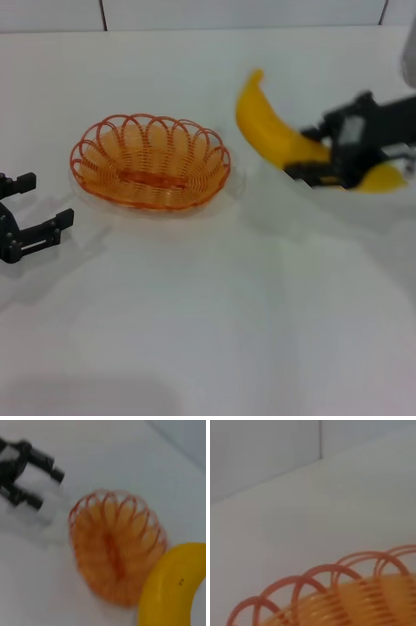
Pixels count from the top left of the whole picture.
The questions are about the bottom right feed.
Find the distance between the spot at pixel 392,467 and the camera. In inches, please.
Close to 26.3in.
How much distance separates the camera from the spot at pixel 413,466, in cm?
About 67.0cm.
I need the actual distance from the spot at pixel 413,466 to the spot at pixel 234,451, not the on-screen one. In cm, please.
Around 19.5cm.
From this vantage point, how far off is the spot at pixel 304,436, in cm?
Estimated at 66.0cm.
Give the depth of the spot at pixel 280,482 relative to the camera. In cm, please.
It's about 63.2cm away.
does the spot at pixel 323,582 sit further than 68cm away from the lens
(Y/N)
N.
